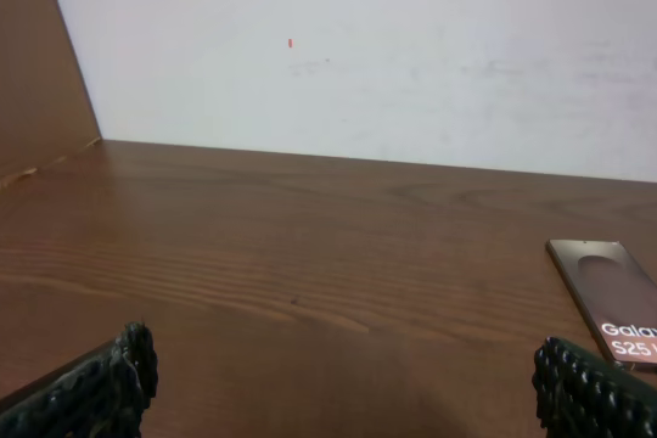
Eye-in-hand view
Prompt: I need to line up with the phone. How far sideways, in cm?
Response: 23.1 cm to the right.

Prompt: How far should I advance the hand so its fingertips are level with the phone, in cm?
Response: Roughly 16.6 cm.

